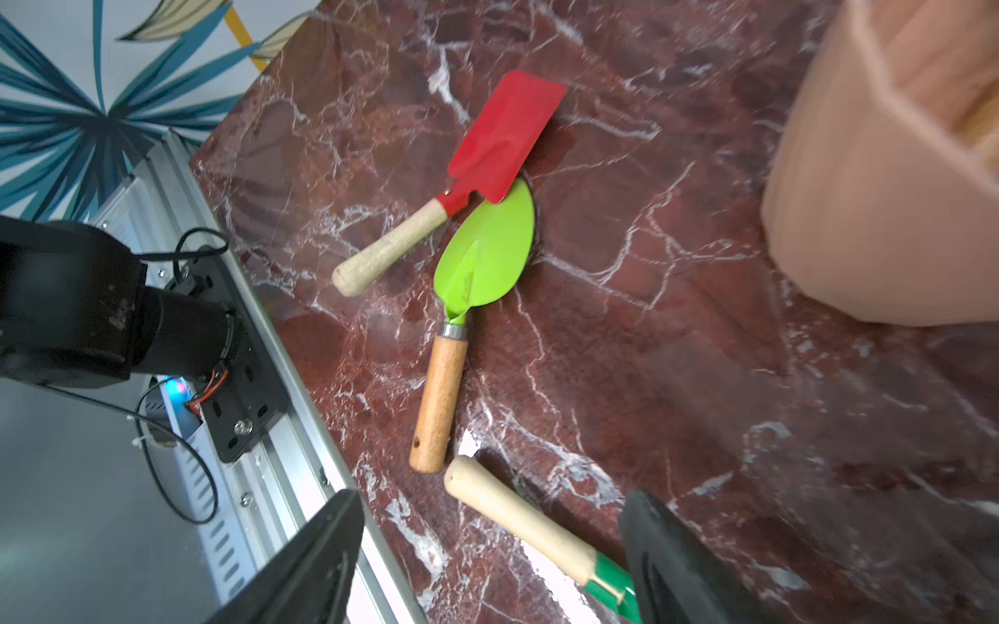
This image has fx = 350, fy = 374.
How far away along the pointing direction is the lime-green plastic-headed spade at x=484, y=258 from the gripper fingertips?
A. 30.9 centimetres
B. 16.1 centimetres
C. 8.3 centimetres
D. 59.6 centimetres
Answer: B. 16.1 centimetres
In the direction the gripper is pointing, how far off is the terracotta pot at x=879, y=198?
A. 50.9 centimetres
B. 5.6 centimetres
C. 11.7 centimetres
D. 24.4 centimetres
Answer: B. 5.6 centimetres
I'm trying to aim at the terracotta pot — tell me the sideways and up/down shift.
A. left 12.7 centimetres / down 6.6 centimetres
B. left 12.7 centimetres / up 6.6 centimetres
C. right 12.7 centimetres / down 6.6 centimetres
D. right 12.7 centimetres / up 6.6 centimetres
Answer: D. right 12.7 centimetres / up 6.6 centimetres
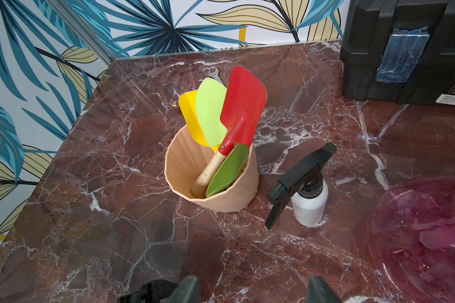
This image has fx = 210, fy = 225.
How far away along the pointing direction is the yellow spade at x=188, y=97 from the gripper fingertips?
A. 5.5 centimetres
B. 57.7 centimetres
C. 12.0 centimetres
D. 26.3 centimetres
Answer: D. 26.3 centimetres
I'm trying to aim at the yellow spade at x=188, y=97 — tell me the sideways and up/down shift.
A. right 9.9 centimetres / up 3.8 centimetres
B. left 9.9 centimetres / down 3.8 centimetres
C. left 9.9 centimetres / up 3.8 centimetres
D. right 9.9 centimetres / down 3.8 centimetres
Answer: C. left 9.9 centimetres / up 3.8 centimetres
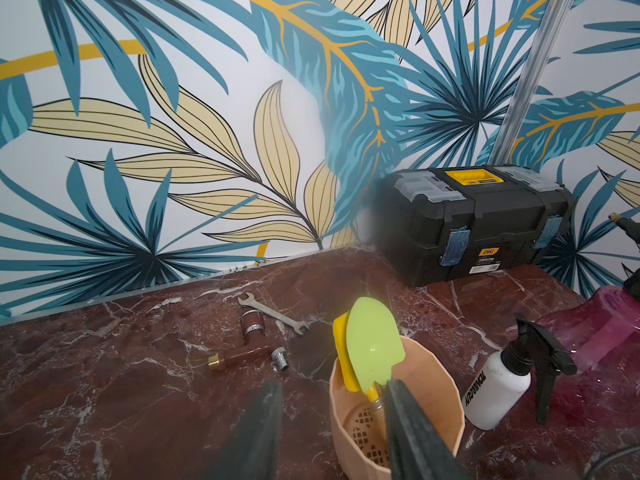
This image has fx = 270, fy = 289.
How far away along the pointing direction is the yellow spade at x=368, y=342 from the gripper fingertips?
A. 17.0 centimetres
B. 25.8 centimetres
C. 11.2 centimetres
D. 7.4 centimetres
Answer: A. 17.0 centimetres
